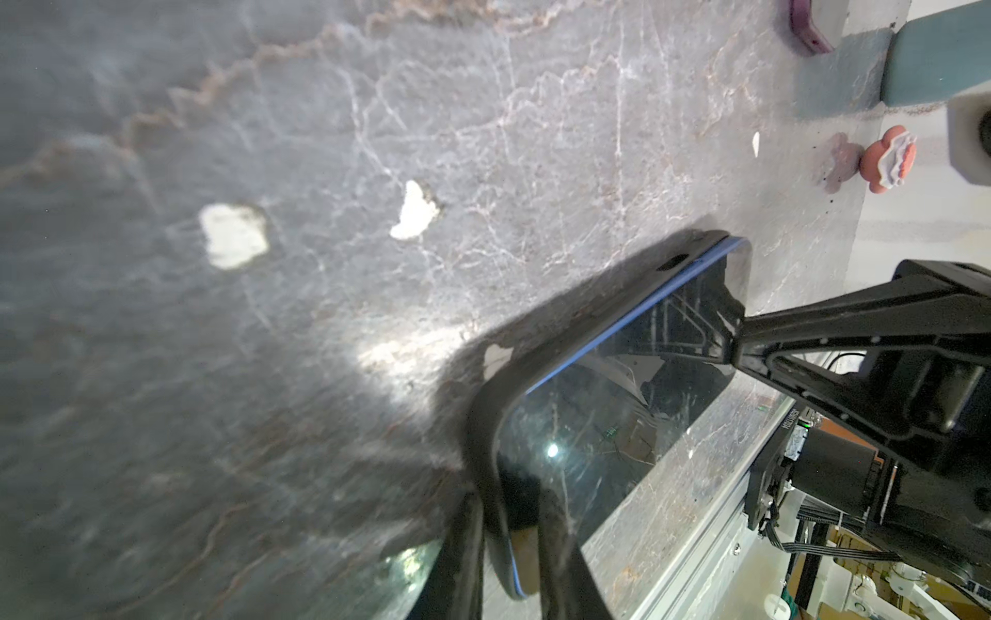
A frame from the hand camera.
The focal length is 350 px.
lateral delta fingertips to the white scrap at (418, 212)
left: 1.7 centimetres

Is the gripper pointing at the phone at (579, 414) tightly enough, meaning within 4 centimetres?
yep

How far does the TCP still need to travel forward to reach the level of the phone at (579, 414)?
approx. 1.2 centimetres

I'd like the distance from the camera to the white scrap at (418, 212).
approx. 7.0 centimetres

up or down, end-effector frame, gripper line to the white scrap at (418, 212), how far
up: 7.2 centimetres

